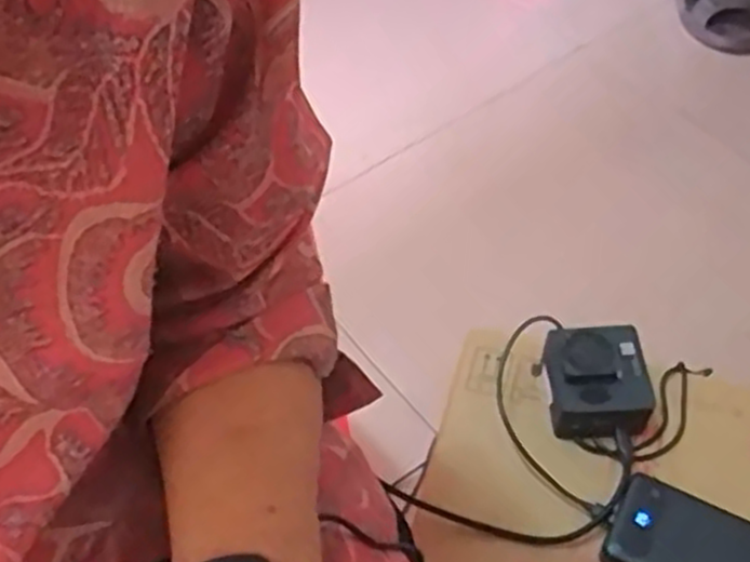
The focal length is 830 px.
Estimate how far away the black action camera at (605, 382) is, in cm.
65.4
